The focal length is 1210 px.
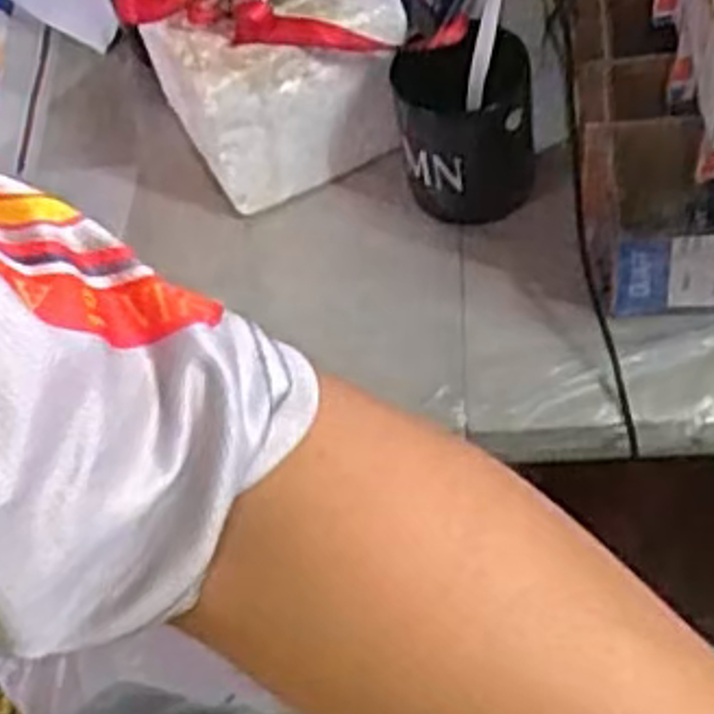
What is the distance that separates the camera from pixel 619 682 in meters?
0.310

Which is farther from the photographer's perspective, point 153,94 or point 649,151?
point 153,94

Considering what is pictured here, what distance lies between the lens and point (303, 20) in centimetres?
69.7

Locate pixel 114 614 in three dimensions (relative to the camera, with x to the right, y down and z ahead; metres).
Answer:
(-0.061, 0.064, 0.316)

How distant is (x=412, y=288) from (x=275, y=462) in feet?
1.343

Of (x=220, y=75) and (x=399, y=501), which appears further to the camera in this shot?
(x=220, y=75)

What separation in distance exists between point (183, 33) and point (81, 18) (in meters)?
0.236

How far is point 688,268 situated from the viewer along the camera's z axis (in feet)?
2.122

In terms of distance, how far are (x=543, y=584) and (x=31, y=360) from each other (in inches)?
5.52

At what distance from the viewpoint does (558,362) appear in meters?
0.672

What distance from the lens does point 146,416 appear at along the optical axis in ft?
0.969

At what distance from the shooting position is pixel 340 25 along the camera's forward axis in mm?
703

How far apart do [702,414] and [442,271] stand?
0.177 meters

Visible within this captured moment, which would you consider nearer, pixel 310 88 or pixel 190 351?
pixel 190 351

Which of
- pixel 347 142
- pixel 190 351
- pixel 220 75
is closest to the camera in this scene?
pixel 190 351

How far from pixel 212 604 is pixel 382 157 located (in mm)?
492

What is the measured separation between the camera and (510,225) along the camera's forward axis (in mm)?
750

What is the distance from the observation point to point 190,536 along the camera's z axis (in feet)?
0.985

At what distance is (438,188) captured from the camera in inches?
29.52

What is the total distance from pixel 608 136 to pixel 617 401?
5.91 inches

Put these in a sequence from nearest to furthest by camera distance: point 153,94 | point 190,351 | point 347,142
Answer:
1. point 190,351
2. point 347,142
3. point 153,94

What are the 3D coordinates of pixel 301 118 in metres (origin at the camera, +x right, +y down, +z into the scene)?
(-0.034, -0.147, 0.739)

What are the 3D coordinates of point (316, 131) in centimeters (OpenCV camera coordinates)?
(-2.5, -14.1, 75.1)
